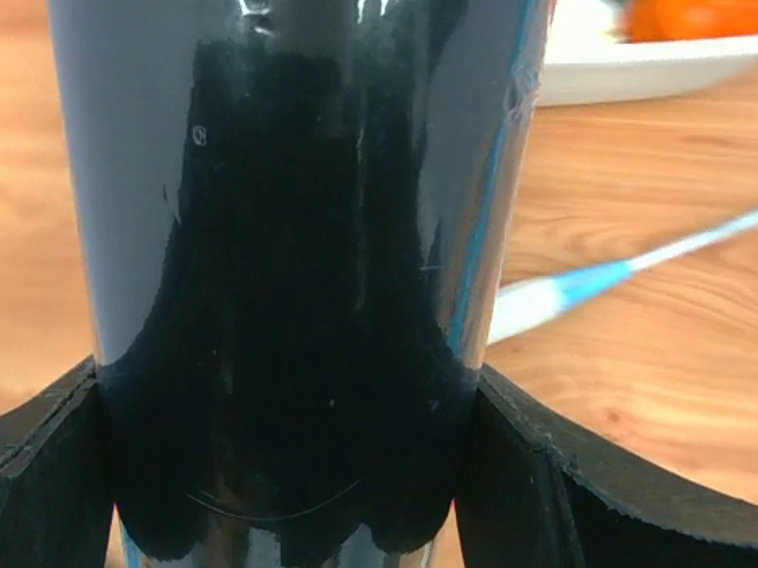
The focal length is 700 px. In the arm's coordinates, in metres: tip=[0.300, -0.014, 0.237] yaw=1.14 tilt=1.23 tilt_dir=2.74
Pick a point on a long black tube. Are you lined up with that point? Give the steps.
Long black tube: at (299, 20)
Going straight down, the gripper lands at: (288, 360)
Offset right in the image ≈ 0.008 m
Offset up in the image ≈ 0.013 m
Image right, in the arm's axes = (cos(yaw), sin(yaw)) = (cos(1.14), sin(1.14)) = (0.418, 0.909)
Image up, in the arm's axes = (-sin(yaw), cos(yaw)) = (-0.909, 0.418)
Move = offset right × image right + offset up × image up = 0.008 × (0.418, 0.909) + 0.013 × (-0.909, 0.418) = (-0.008, 0.013) m
Target = tip + move = (0.300, -0.014) + (-0.008, 0.013) = (0.292, -0.001) m
Distance to move = √((-0.008)² + 0.013²) = 0.015 m
Lined up (within 0.02 m)? 0.015 < 0.02, so yes
